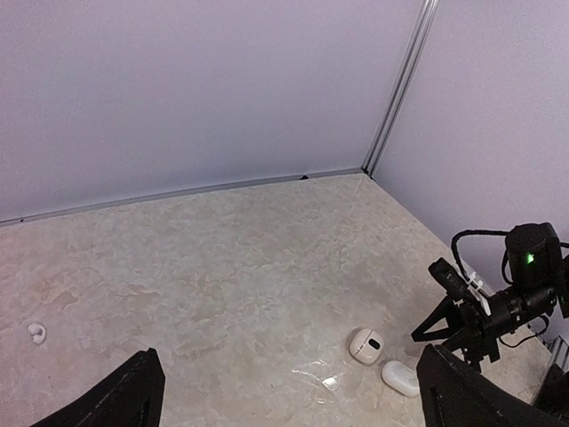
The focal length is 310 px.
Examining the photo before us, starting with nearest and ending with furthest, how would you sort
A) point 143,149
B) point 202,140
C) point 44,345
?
point 44,345
point 143,149
point 202,140

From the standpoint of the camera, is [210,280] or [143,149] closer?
[210,280]

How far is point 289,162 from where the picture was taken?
774 mm

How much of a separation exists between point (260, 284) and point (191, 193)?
27.3 cm

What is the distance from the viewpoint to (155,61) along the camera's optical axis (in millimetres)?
456

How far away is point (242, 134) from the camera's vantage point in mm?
650

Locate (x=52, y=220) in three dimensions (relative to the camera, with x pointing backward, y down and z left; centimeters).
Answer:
(-45.9, 1.1, 41.9)

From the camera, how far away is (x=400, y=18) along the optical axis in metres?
0.652

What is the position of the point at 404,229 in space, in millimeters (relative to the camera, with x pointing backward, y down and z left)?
(-702, 37, -280)

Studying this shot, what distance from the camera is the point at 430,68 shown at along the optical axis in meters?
0.714

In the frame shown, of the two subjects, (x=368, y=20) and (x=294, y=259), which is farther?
(x=368, y=20)

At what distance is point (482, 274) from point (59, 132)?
0.970m

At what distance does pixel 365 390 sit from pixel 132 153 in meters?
0.556

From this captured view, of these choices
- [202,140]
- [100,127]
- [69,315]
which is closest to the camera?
[69,315]

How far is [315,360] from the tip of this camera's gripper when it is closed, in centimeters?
33.5

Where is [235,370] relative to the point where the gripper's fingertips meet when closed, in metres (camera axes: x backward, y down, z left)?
(-0.262, 0.144, 0.064)

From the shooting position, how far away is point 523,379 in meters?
0.409

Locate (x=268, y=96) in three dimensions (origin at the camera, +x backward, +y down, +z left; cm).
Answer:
(-62.2, -24.3, 3.4)

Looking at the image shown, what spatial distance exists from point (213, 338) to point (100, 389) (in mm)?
344

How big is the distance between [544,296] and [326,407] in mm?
307

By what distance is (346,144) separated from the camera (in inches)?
33.23

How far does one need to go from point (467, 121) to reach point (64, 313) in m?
0.896

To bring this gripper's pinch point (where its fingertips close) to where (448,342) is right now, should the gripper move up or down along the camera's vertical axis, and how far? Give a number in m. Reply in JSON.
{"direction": "down", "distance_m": 0.106}

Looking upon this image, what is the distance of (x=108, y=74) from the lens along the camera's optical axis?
1.390ft

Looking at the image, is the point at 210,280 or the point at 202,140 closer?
the point at 210,280

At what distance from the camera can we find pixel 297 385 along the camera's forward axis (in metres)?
0.357

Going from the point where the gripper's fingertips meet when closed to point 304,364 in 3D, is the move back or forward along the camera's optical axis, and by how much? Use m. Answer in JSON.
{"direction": "forward", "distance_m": 0.291}
